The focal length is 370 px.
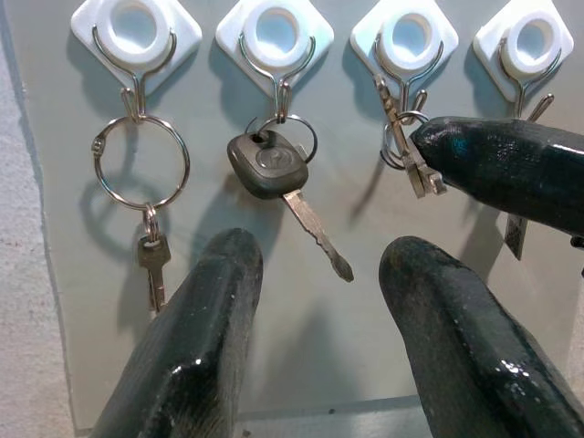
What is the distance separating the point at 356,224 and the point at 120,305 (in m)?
0.126

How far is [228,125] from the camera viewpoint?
0.168 metres

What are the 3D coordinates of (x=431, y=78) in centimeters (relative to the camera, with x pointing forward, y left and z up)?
(17.6, -6.6, 6.8)

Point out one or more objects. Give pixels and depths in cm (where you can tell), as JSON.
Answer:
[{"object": "small key", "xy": [151, 260], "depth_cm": 16.9}, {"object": "black-headed key", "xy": [269, 164], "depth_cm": 15.4}, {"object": "key ring", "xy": [387, 157]}]

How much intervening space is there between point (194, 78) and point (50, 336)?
148mm

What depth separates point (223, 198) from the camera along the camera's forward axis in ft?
0.576

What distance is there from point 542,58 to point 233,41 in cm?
14.7

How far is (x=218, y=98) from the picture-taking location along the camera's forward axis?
0.165 m

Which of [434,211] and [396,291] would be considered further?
[434,211]

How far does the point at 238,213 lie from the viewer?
17.9 centimetres

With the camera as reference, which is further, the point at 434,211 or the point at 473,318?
the point at 434,211

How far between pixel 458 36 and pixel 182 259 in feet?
0.561

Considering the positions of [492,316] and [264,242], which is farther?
[264,242]

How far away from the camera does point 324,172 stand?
7.09 inches

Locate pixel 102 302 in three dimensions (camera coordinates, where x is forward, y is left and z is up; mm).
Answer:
(182, 96, -42)

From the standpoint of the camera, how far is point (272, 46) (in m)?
0.158

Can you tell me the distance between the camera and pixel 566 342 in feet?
0.763

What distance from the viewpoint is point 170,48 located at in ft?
0.502
